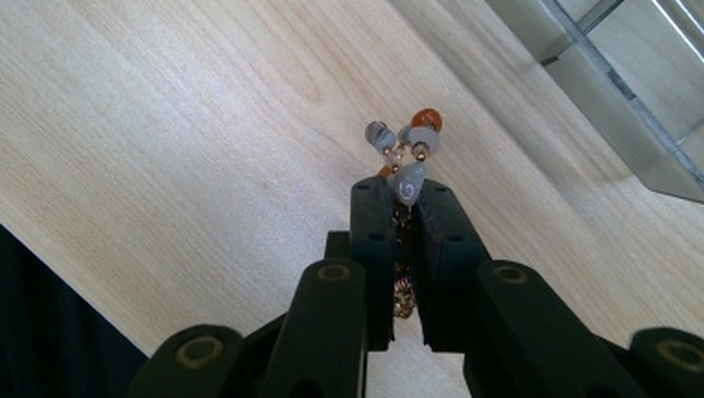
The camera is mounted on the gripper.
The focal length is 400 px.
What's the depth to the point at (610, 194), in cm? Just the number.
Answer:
15.2
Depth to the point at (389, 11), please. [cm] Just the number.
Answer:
14.8
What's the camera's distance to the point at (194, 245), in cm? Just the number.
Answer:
16.9
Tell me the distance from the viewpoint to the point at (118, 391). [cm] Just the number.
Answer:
22.5
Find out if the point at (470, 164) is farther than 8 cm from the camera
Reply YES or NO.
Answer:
YES
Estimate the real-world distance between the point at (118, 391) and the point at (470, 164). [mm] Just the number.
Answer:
224
